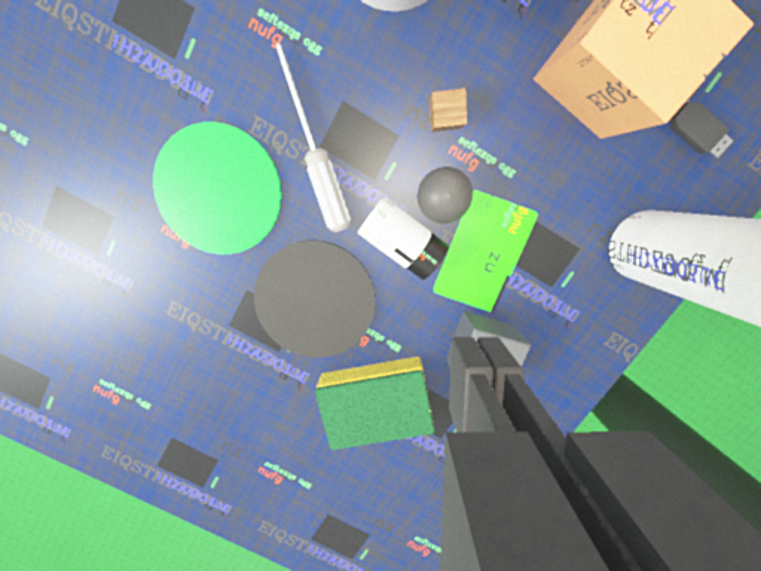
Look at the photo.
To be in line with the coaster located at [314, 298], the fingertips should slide 3.3 in to the left.
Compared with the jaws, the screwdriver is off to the left.
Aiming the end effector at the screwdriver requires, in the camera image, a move up.
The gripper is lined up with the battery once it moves 0.5 in to the left and 0.8 in up.
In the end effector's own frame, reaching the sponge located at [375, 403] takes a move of 1.3 in to the left, 4.4 in down and 6.4 in forward.
